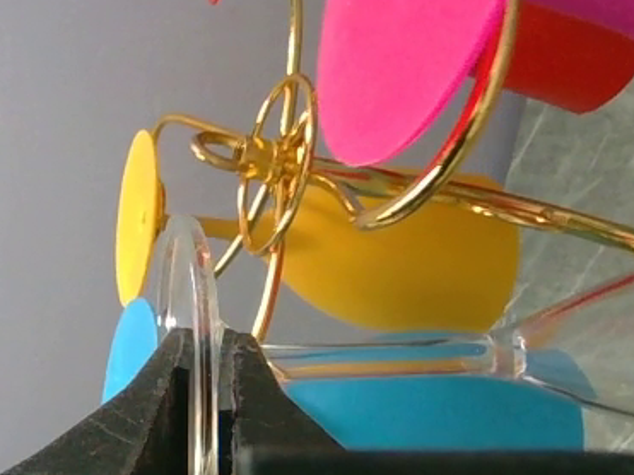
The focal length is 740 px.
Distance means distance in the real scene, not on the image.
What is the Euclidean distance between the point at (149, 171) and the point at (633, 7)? 19.0 cm
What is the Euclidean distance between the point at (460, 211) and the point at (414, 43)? 21.6 cm
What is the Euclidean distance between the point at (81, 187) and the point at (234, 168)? 34.6 cm
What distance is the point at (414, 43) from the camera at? 11.4 cm
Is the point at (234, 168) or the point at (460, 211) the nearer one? the point at (234, 168)
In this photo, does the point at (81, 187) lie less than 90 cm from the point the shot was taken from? yes
